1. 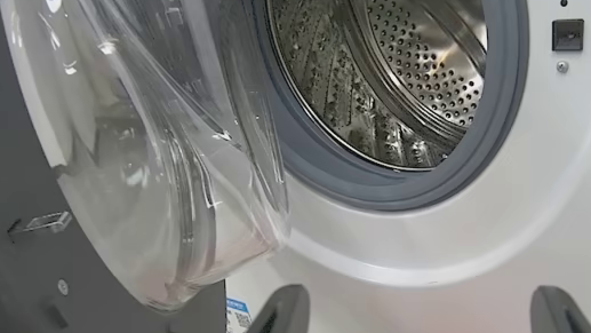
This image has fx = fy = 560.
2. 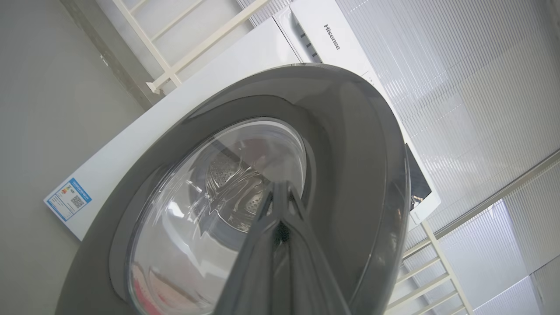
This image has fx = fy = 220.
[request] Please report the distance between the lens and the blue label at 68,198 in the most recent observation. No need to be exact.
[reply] Approximately 480 mm.
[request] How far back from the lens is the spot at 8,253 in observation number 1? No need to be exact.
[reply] Approximately 231 mm.
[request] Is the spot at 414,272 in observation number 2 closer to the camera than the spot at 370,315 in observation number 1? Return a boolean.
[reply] False
